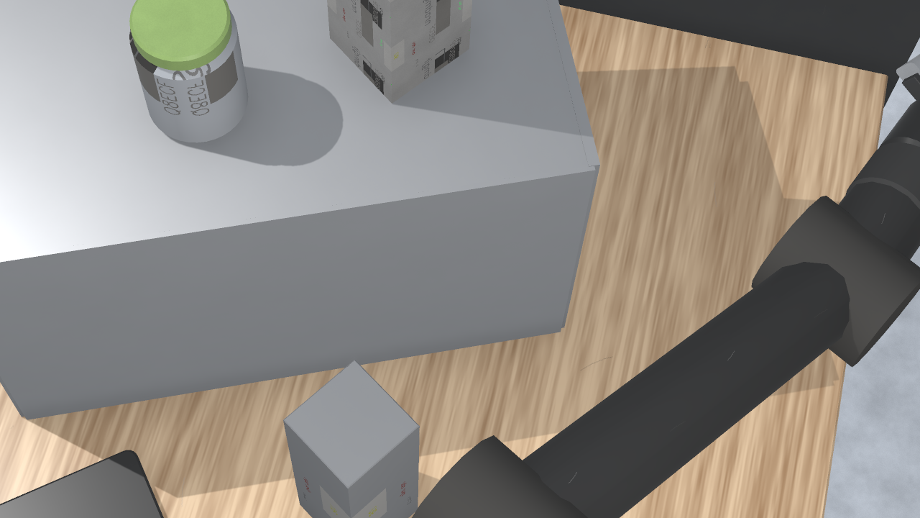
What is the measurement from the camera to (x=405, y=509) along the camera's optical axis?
1313 mm

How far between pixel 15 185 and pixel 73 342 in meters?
0.161

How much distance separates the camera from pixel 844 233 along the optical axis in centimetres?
110.0

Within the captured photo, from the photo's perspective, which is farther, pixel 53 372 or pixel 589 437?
pixel 53 372

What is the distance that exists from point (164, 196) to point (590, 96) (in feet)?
1.680

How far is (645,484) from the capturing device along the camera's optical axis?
3.186 ft

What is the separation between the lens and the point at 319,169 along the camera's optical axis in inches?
45.22

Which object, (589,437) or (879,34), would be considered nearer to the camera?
(589,437)

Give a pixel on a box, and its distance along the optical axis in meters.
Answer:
(354, 450), 1.153 meters

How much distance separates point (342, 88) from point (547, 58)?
149mm

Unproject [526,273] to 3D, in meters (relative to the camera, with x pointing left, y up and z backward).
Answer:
(-0.052, -0.011, -1.292)

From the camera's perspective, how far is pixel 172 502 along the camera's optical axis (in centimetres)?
134.3

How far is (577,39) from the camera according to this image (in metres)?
1.545

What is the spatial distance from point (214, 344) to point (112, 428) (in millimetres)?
137

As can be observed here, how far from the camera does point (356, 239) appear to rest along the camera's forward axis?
3.881 feet

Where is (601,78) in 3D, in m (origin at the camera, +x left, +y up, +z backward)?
(-0.131, 0.167, -1.528)

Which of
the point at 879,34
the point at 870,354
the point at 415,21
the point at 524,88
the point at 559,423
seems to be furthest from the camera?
the point at 870,354

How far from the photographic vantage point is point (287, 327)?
4.264ft
